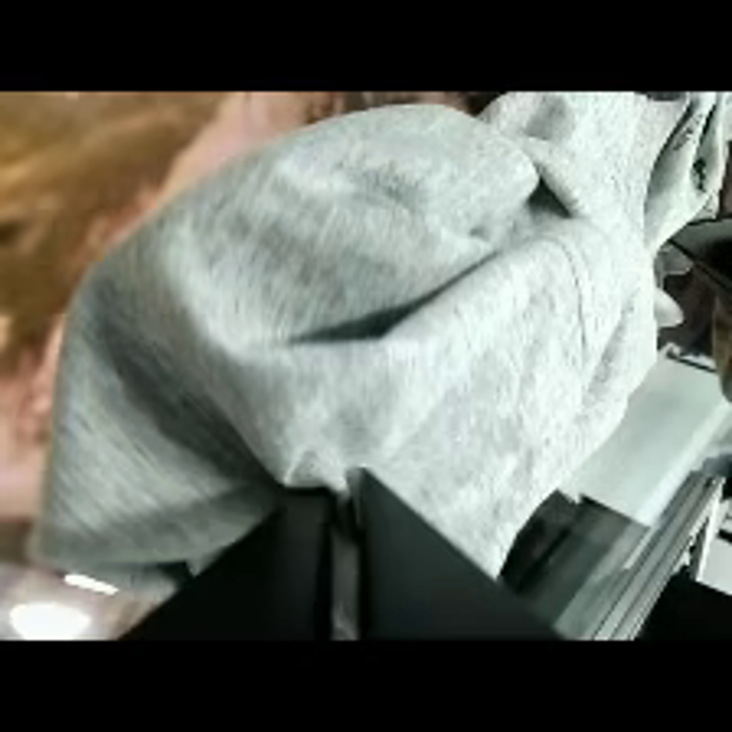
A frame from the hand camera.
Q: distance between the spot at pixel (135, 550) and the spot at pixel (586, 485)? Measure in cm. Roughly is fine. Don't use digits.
Forty-six centimetres.

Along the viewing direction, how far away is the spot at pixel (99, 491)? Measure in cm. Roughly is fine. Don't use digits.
Thirteen centimetres.

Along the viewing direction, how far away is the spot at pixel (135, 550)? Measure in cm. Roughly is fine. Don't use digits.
Thirteen centimetres.

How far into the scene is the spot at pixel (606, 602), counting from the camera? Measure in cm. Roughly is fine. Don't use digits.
Sixty centimetres.

